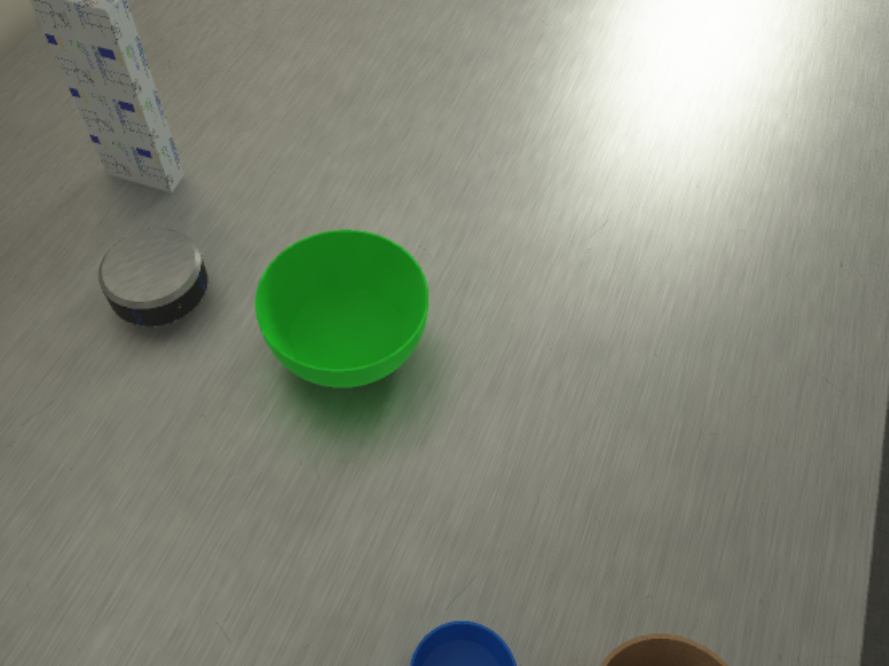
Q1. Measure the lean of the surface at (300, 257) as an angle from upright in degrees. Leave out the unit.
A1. 8

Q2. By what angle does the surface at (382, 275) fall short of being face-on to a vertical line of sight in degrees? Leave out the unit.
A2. 62

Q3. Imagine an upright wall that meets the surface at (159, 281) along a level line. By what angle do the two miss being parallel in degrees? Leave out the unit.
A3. 90

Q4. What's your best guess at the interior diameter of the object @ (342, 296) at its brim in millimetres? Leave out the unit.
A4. 131

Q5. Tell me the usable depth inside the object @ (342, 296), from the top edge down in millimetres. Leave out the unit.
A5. 53

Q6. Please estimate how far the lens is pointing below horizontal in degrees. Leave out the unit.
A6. 57

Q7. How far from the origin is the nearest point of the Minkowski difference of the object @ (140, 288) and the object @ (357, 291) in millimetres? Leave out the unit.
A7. 65

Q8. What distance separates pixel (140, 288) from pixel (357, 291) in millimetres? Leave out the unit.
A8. 178

